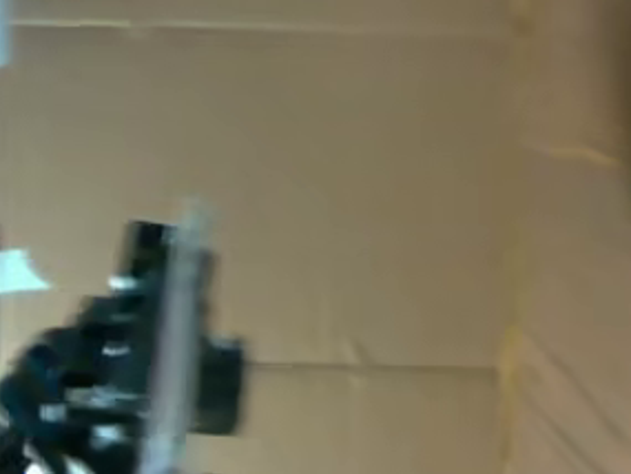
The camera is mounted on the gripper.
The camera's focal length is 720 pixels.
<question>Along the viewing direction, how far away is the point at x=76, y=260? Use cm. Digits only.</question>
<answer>83.0</answer>
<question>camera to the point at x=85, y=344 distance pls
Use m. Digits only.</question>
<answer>0.403</answer>
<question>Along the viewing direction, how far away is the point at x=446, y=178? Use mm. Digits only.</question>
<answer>798</answer>
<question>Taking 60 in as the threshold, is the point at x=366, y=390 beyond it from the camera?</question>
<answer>No</answer>
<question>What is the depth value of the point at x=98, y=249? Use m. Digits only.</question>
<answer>0.827</answer>
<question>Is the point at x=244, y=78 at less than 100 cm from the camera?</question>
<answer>Yes</answer>
